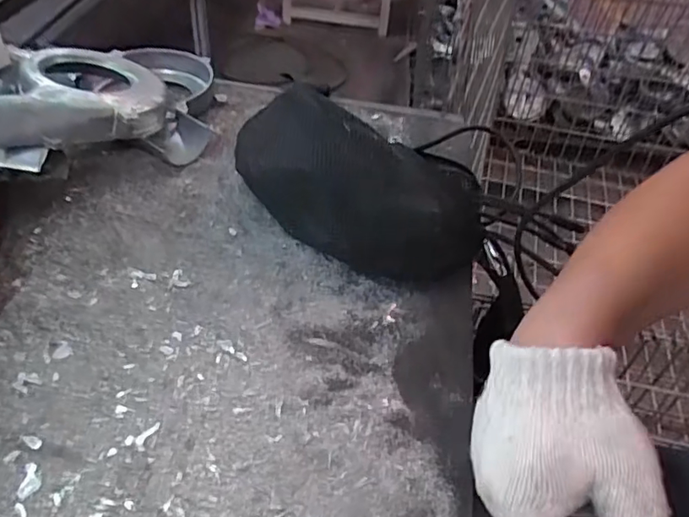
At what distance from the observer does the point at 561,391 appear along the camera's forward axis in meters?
0.297

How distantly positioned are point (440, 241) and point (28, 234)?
35.8 cm

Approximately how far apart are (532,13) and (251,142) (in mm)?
1305

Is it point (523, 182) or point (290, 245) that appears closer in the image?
point (290, 245)

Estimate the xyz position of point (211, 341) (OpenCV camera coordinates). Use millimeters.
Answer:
(-101, 63, 430)

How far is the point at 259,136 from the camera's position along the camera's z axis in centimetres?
53.7

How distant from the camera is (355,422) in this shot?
39.0 cm

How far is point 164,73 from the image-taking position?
69.6cm

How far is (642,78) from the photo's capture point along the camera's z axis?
1601 mm

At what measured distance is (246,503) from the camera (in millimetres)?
346

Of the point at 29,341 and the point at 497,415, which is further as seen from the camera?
the point at 29,341

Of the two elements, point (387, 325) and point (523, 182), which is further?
point (523, 182)

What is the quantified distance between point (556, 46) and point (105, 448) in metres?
1.587

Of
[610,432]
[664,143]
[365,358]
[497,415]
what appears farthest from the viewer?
[664,143]

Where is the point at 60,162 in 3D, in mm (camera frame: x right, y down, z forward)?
(-268, -91, 536)

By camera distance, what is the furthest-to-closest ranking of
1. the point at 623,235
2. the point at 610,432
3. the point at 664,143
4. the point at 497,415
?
the point at 664,143
the point at 623,235
the point at 497,415
the point at 610,432

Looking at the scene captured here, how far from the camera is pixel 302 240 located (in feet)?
1.658

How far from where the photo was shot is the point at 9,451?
1.171ft

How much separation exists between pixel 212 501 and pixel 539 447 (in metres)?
0.195

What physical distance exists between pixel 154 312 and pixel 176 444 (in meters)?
0.117

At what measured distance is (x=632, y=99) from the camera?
1.615 m

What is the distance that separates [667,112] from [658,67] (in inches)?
5.23

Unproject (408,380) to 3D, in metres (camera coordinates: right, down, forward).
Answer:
(0.047, 0.090, 0.419)
